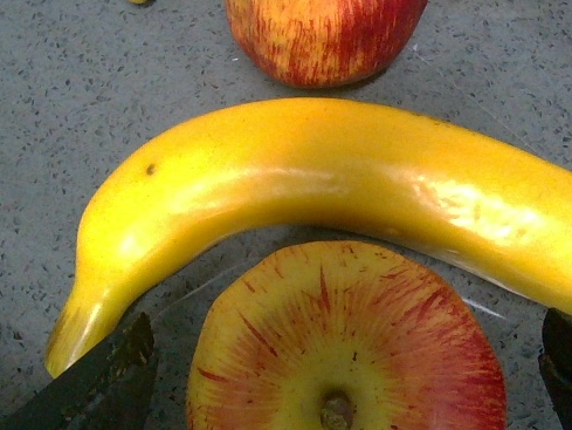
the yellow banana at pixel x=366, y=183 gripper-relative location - 1.1 cm to the right, 1.3 cm up and 4.1 cm forward.
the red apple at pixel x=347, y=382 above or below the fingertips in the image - Below.
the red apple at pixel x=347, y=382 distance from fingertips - 1.5 cm.
